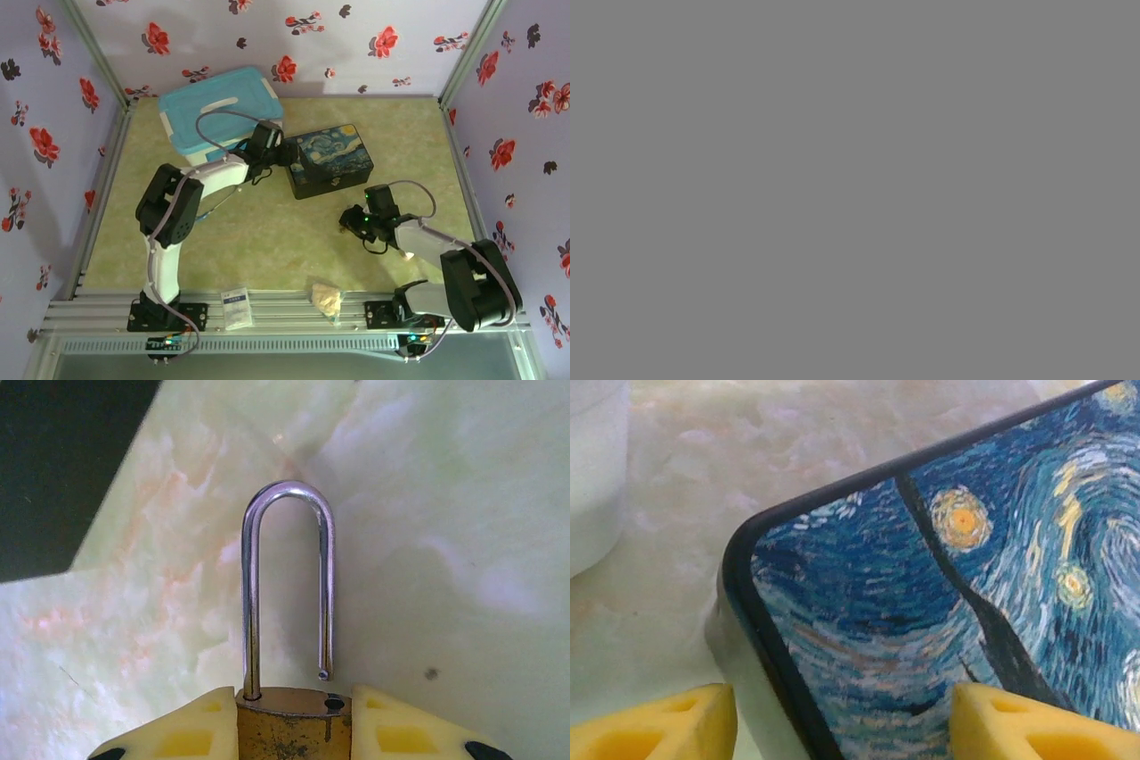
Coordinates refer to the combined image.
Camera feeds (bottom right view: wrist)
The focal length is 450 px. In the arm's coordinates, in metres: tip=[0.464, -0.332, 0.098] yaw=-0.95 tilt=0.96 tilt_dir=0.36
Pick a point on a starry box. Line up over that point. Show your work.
Starry box: pixel (1018, 551)
Spot straight below the gripper: (841, 677)
Gap right in the picture ≈ 0.045 m
Gap up in the picture ≈ 0.033 m
Picture right, in the arm's axes = (cos(yaw), sin(yaw)) = (cos(-0.95), sin(-0.95)) = (0.582, -0.813)
Picture up, in the arm's axes = (-sin(yaw), cos(yaw)) = (0.813, 0.582)
Move = gap right * picture right + gap up * picture up = 0.045 * (0.582, -0.813) + 0.033 * (0.813, 0.582) = (0.053, -0.017) m
New position = tip + move = (0.464, -0.332) + (0.053, -0.017) = (0.517, -0.349) m
Length of the move = sqrt(0.053^2 + (-0.017)^2) = 0.056 m
Lined up before the move (within 0.02 m)? 0.056 >= 0.02, so no
